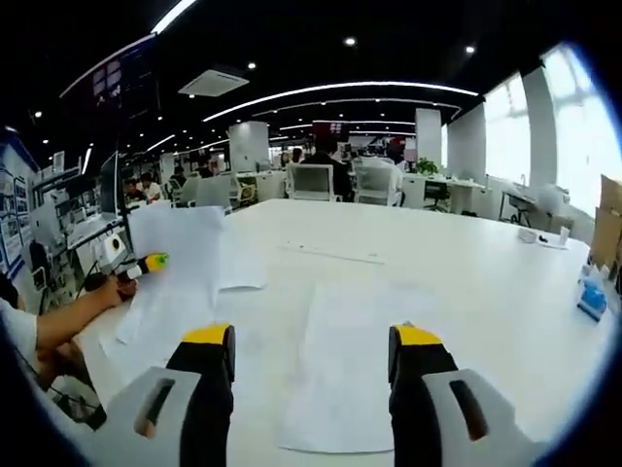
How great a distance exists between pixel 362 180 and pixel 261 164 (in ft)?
9.552

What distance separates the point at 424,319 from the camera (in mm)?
277

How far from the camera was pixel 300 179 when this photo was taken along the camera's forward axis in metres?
2.000

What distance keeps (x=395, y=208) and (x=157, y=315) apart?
39.32 inches

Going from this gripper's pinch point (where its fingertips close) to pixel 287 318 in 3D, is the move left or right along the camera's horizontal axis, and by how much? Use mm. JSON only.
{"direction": "left", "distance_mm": 50}

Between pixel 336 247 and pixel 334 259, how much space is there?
0.233 feet

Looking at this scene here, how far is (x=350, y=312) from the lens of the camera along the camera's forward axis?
0.315 m

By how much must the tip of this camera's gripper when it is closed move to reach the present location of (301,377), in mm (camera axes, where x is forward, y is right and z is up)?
(77, -23, -116)

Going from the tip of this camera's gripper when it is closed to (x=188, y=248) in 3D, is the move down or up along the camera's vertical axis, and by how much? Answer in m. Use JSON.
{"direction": "up", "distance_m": 0.032}

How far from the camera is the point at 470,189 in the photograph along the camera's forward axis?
234.7 centimetres

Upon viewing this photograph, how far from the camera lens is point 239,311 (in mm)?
322

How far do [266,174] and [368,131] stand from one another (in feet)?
12.310

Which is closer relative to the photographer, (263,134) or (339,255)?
(339,255)

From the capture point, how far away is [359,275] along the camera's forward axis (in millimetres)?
421

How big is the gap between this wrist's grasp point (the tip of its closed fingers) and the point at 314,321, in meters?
0.191

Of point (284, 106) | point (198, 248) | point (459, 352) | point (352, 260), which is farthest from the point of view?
point (284, 106)

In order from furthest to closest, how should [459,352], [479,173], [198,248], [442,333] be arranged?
1. [479,173]
2. [198,248]
3. [442,333]
4. [459,352]

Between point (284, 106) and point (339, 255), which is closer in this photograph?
point (339, 255)

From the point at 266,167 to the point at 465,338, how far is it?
5011mm

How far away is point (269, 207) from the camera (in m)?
1.046

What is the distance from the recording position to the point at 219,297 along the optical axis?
1.181 feet

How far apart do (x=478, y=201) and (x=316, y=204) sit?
2802 mm

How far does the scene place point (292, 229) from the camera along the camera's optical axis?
71.8 cm

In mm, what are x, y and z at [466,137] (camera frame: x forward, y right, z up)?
(3747, 4047, 2583)

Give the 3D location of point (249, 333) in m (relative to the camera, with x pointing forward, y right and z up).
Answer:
(0.276, -0.094, -0.147)

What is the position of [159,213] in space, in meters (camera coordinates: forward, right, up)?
(0.317, -0.295, 0.044)

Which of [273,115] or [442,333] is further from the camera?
[273,115]
